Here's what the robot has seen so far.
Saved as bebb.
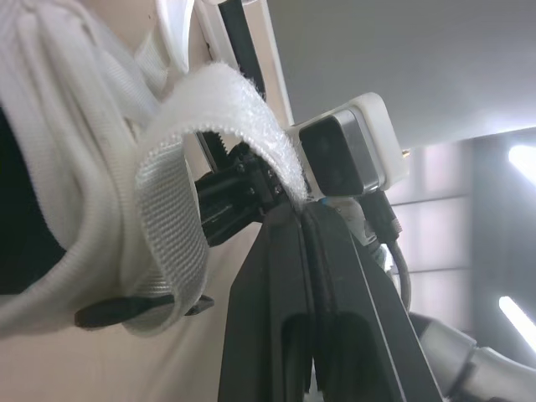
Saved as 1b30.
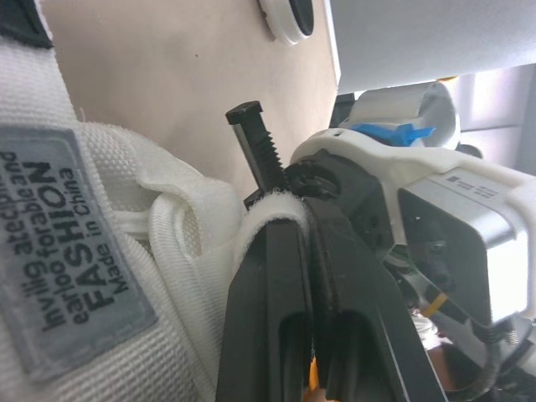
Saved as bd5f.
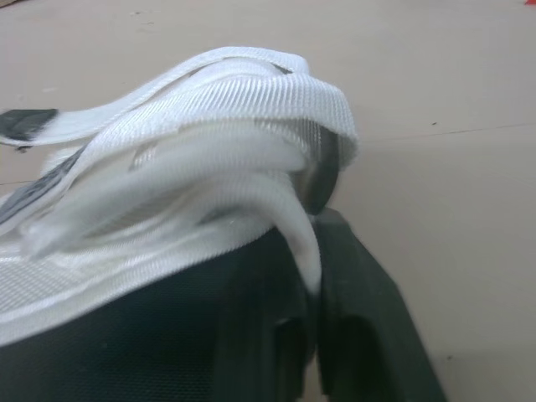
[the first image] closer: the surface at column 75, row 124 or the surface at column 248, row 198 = surface at column 75, row 124
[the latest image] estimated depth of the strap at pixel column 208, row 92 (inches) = 2.9
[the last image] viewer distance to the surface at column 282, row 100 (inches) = 2.7
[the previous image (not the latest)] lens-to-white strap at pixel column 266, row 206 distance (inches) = 3.4
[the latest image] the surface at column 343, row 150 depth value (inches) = 3.1
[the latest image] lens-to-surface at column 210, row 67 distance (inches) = 4.3
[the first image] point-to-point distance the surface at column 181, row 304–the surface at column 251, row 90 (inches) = 2.3
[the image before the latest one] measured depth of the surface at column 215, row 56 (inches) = 7.9
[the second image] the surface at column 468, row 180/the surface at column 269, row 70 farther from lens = surface at column 269, row 70
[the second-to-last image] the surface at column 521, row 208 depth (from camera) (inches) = 3.7
